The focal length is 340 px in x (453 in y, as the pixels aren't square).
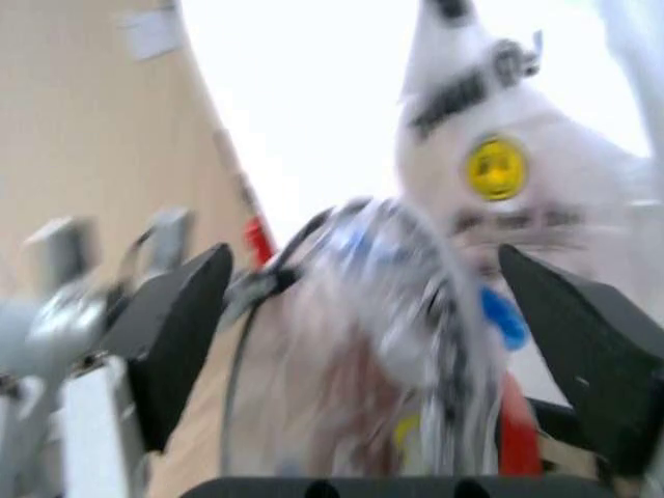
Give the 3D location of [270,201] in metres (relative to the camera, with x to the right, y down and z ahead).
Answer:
(-0.181, -0.116, 1.071)

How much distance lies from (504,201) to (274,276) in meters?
0.304

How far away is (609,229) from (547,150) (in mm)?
80

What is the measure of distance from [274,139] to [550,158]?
27.13 inches

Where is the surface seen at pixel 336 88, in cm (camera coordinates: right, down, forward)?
(1.8, -23.5, 65.0)

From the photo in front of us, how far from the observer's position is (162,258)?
32.5 cm

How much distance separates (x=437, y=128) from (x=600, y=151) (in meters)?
0.216

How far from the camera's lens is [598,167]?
0.296 metres

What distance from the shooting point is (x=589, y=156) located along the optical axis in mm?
300

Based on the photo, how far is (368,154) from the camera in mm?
645

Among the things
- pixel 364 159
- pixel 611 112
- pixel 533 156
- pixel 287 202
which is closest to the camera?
pixel 611 112

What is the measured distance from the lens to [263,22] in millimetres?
754

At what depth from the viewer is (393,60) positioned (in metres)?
0.526

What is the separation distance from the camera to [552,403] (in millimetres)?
515

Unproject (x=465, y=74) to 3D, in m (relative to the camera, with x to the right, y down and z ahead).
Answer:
(0.184, -0.176, 0.445)

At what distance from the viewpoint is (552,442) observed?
0.528 m

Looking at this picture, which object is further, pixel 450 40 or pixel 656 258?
pixel 450 40

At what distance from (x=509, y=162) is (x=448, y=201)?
0.113 meters

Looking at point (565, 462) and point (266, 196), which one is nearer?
point (565, 462)

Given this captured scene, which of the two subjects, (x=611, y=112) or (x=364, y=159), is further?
(x=364, y=159)

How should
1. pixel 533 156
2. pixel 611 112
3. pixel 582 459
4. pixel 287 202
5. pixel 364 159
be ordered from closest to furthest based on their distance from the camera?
pixel 611 112
pixel 533 156
pixel 582 459
pixel 364 159
pixel 287 202

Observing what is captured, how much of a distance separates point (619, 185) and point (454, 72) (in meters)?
0.237

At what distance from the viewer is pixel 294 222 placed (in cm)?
98.5
